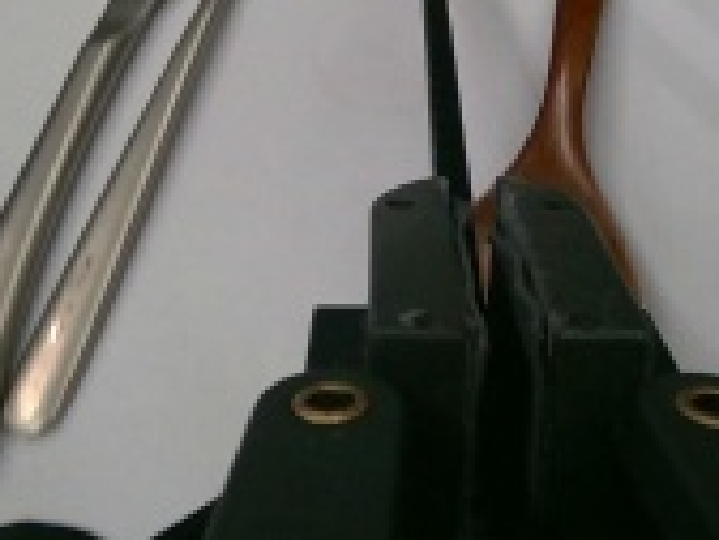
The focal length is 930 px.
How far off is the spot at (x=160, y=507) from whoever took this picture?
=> 177 mm.
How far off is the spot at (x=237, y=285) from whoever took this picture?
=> 196 mm.
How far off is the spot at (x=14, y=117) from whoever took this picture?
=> 226 mm.
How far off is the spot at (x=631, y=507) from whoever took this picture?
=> 72 mm.
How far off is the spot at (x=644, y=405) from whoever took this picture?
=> 71 mm.
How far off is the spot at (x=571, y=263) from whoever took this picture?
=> 83 mm.
